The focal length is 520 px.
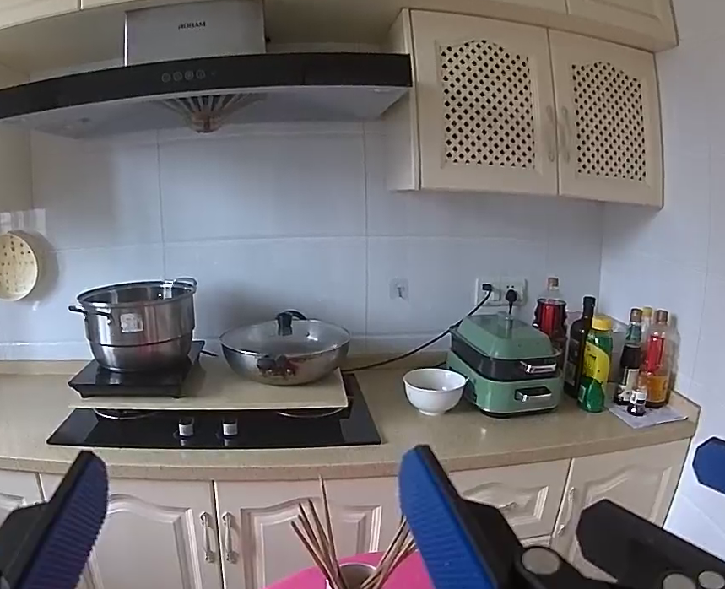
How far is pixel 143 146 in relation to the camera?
1388 mm

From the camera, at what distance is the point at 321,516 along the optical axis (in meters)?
1.037

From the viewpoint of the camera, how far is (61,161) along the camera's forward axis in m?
1.352

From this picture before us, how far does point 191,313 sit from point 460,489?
770 millimetres

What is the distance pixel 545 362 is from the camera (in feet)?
3.851

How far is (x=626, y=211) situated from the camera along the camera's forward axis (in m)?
1.508

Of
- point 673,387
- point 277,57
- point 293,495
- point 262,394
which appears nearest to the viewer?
point 277,57

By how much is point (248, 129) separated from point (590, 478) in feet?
4.300

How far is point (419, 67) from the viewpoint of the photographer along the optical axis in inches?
45.34

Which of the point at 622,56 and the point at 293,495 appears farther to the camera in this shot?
the point at 622,56

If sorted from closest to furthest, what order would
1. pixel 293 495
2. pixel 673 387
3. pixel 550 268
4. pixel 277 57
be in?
pixel 277 57, pixel 293 495, pixel 673 387, pixel 550 268

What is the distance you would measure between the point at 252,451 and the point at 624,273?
1253 mm

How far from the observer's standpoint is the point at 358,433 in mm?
1151

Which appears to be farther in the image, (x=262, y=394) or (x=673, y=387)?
(x=673, y=387)

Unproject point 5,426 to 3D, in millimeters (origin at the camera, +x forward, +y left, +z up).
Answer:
(1052, 888, -333)

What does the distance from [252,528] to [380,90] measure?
3.167 ft

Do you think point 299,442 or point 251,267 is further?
point 251,267

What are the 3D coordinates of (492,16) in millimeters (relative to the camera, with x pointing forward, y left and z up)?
(1137, -355, 683)

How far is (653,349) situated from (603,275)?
45.3 centimetres

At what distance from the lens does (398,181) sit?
1.348 metres

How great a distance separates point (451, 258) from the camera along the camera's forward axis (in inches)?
62.44

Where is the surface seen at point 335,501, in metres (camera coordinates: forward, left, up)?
(1.041, 0.045, -0.437)

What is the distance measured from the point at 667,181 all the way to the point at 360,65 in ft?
3.116
